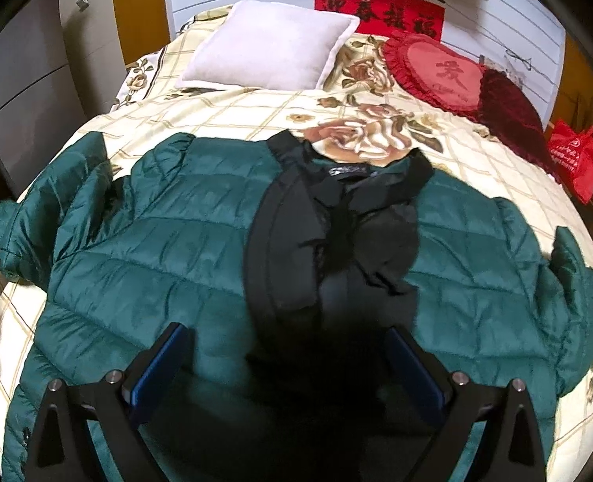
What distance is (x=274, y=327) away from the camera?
119 mm

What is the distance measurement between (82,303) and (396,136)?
0.428 metres

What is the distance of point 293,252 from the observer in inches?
5.94

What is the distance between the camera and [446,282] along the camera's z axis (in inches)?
5.60

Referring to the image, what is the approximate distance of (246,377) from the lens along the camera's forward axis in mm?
102

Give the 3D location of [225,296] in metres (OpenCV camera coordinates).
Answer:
(-0.041, 0.032, 0.132)

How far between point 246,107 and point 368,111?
229 millimetres

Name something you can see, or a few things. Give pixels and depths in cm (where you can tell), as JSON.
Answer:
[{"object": "dark green quilted puffer jacket", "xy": [169, 240], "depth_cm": 15.6}, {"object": "red bag", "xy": [575, 157]}, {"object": "grey cabinet", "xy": [24, 86]}, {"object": "white pillow", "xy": [272, 47]}]

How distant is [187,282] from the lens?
0.446 feet

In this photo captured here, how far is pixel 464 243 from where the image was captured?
16.1 centimetres

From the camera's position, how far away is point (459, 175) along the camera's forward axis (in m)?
0.276

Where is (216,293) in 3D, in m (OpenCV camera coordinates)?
(-0.047, 0.030, 0.132)

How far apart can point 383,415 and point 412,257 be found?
0.334 feet

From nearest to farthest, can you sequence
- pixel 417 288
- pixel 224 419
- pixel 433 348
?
pixel 224 419 → pixel 433 348 → pixel 417 288

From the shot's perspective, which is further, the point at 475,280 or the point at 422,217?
the point at 422,217

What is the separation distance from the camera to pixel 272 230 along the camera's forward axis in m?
0.161

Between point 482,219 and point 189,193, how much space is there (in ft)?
0.863

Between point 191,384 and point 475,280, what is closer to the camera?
point 191,384
